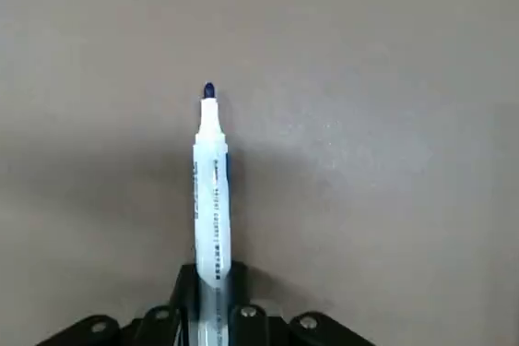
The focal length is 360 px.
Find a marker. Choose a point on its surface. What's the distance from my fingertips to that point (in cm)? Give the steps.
Where the fingertips would meet: at (216, 280), depth ≈ 15.6 cm
Marker: at (211, 185), depth ≈ 14.2 cm
Forward = object depth - fingertip depth = 14.2 - 15.6 = -1.4 cm
Right of the fingertips ≈ -0.1 cm
Down from the fingertips ≈ -4.3 cm
Straight-line distance = sqrt(forward^2 + right^2 + down^2) = sqrt((-1.4)^2 + (-0.1)^2 + (-4.3)^2) = 4.5 cm
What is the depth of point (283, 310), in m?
0.155
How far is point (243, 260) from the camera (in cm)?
15.6
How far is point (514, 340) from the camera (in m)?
0.151
